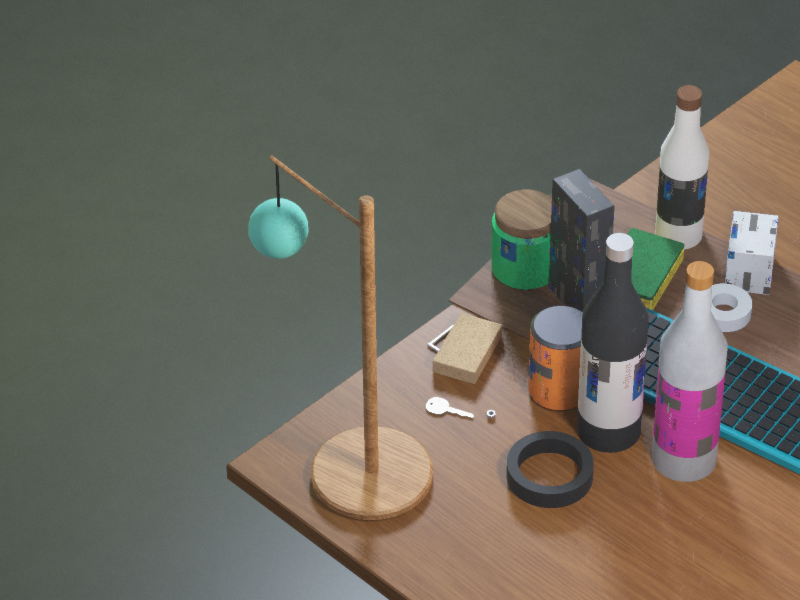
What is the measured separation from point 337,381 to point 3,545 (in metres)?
0.598

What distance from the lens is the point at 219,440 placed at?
4.538 m

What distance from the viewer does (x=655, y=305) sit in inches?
143.54

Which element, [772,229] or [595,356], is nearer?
[595,356]

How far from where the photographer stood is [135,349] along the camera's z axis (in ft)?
15.372

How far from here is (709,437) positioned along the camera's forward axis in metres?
3.397

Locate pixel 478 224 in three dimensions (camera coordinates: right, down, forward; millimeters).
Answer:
(130, -125, 4895)

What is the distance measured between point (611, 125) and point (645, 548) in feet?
5.950

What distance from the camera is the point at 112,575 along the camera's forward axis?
4340 mm

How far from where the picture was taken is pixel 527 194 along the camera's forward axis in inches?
143.73

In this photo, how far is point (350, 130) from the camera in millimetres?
5073

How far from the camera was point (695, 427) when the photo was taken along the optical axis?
11.073ft

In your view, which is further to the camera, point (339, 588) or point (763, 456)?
point (339, 588)

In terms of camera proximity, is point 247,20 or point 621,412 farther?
point 247,20

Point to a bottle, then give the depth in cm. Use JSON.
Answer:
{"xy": [683, 173], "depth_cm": 363.7}

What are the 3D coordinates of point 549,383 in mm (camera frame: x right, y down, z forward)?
(177, 99, 3490)

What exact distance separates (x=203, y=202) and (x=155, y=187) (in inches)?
3.60

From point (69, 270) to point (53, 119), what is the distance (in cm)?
38.9
